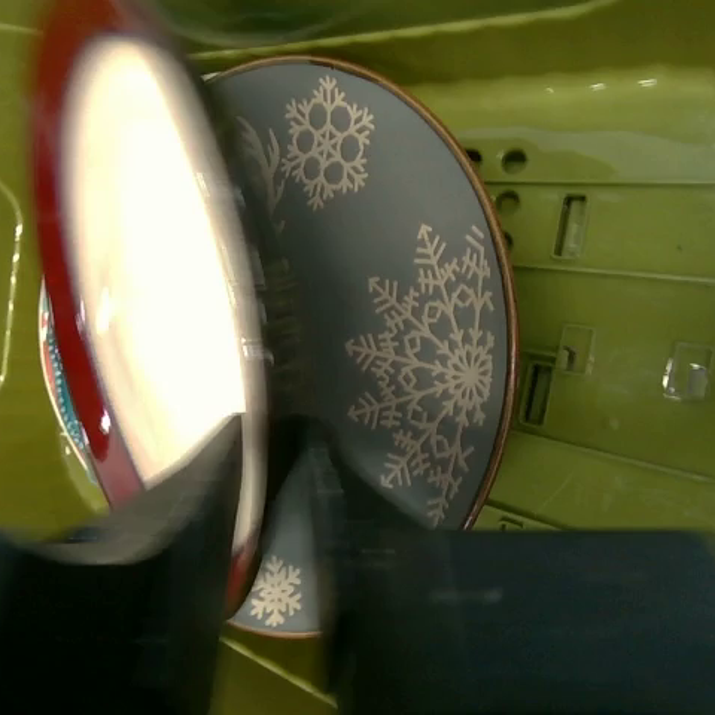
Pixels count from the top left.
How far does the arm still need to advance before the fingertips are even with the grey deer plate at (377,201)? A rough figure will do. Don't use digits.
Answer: six centimetres
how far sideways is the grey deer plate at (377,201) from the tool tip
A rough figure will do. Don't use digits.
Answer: right: three centimetres
